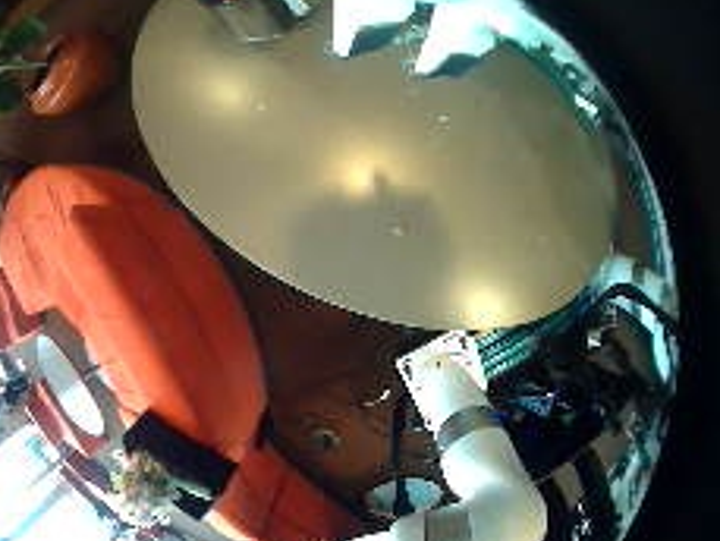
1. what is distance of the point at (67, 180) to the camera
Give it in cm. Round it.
49 cm
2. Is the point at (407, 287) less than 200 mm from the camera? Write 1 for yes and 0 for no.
0
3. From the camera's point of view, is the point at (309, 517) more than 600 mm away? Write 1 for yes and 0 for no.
1
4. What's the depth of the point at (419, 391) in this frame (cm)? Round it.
39 cm
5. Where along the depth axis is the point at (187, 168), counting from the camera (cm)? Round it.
26 cm
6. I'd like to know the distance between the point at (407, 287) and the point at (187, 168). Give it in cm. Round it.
33 cm
